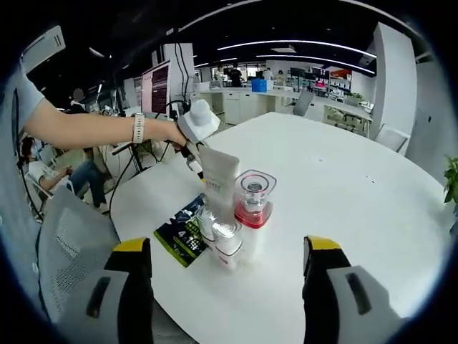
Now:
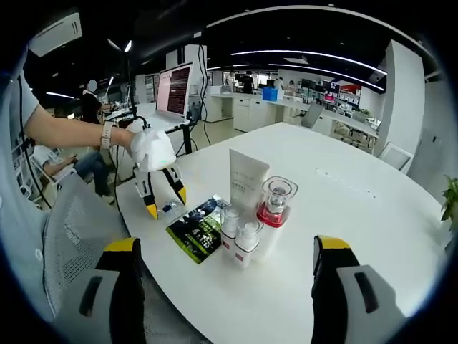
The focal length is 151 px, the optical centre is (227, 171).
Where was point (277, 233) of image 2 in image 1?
[260, 233]
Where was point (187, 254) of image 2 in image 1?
[174, 257]
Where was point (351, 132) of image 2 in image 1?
[344, 117]
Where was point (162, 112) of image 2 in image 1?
[147, 114]
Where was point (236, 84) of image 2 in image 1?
[225, 79]
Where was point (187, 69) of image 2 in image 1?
[166, 68]
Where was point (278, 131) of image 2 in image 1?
[267, 121]
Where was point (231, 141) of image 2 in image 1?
[217, 136]
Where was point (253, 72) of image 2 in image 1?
[241, 65]
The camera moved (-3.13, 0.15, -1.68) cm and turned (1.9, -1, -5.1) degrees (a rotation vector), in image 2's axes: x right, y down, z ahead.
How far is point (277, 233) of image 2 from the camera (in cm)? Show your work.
In image 1: (260, 233)
Lens distortion: too large to triangulate
Depth ~ 17.9 cm
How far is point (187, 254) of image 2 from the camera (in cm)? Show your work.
In image 1: (174, 257)
Lens distortion: too large to triangulate
Depth ~ 24.5 cm
